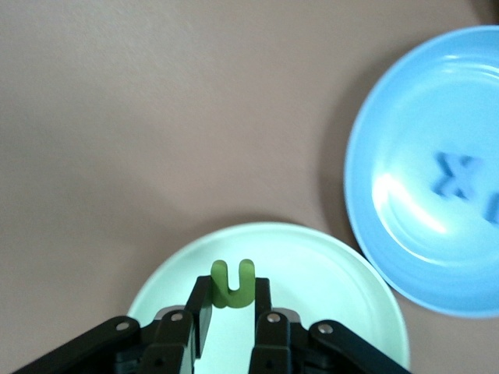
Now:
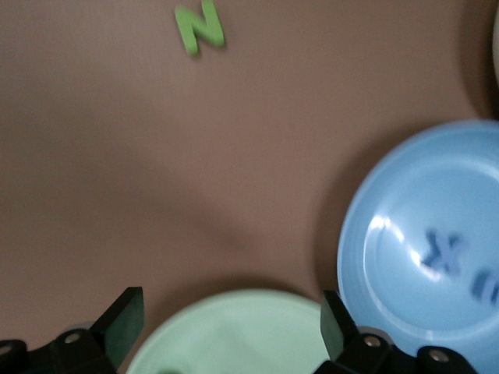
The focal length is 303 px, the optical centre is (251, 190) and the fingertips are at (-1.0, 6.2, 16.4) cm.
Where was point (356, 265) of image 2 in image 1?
[366, 199]
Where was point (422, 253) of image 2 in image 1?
[434, 180]
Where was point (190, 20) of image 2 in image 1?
out of view
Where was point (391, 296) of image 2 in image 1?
[404, 230]
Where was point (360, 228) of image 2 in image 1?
[365, 163]
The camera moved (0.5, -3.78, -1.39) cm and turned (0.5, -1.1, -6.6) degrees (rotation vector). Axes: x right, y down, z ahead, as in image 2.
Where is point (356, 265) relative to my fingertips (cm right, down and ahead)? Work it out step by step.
In image 1: (366, 199)
Lens distortion: small
Corrected for the turn = (366, 199) rotated by (-0.5, 1.1, 6.6) degrees = (371, 215)
Shift in y = 215 − 265 = -50 px
Pixels from centre = 215 − 190 = 25 px
Depth = (focal length × move down − pixels from centre × move ahead) ÷ shift = (303 × (-3.78) − 25 × (-1.39)) ÷ (-50) = (-1145.34 − (-34.75)) ÷ (-50) = -1110.59 ÷ (-50) = 22.2 cm
Right of the camera = (x − centre x) × depth ÷ focal length = (356 − 251) × 22.2 ÷ 303 = 7.7 cm
Down from the camera = (y − centre y) × depth ÷ focal length = (265 − 190) × 22.2 ÷ 303 = 5.5 cm
From the fingertips = (right, down, depth) − fingertips = (7.7, 5.5, 22.2) − (-1.0, 6.2, 16.4) = (8.7, -0.7, 5.8) cm
If I closed now, would that point be between the fingertips? no
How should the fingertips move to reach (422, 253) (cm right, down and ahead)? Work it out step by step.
In image 1: (434, 180)
Lens distortion: small
Corrected for the turn = (434, 180) rotated by (-0.5, 1.1, 6.6) degrees = (442, 204)
Shift in y = 204 − 253 = -49 px
Pixels from centre = 204 − 190 = 14 px
Depth = (focal length × move down − pixels from centre × move ahead) ÷ shift = (303 × (-3.78) − 14 × (-1.39)) ÷ (-49) = (-1145.34 − (-19.46)) ÷ (-49) = -1125.88 ÷ (-49) = 23.0 cm
Right of the camera ≈ 13.1 cm
Down from the camera ≈ 4.9 cm
From the fingertips = (right, down, depth) − fingertips = (13.1, 4.9, 23.0) − (-1.0, 6.2, 16.4) = (14.1, -1.3, 6.6) cm
If I closed now, would that point be between the fingertips? no
